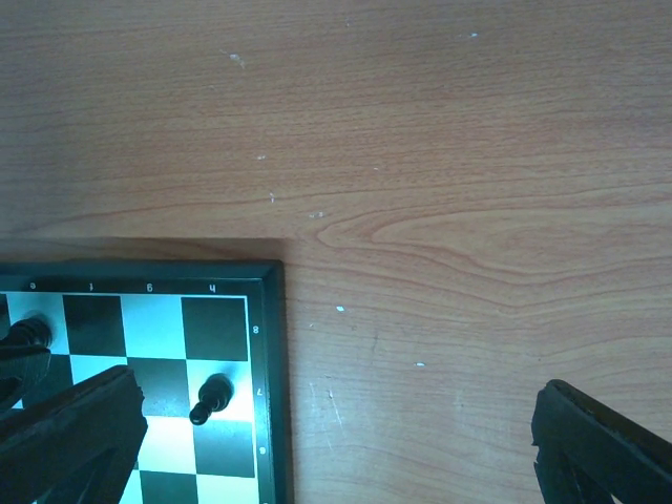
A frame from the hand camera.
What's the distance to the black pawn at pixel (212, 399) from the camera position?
The camera is 19.2 cm from the black pawn at pixel (212, 399).

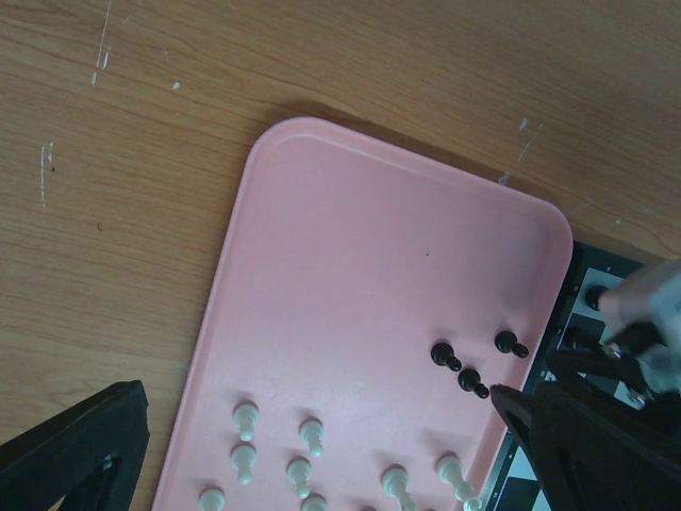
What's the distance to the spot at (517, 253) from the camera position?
The camera is 28.3 cm from the spot at (517, 253).

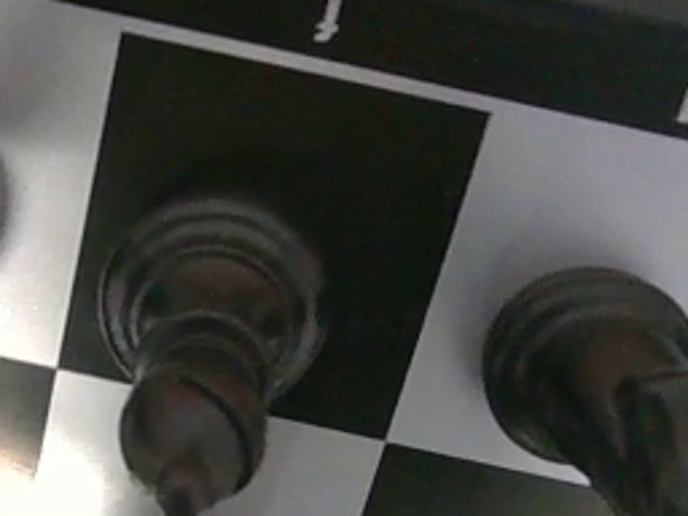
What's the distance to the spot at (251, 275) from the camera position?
The camera is 8.3 cm from the spot at (251, 275).

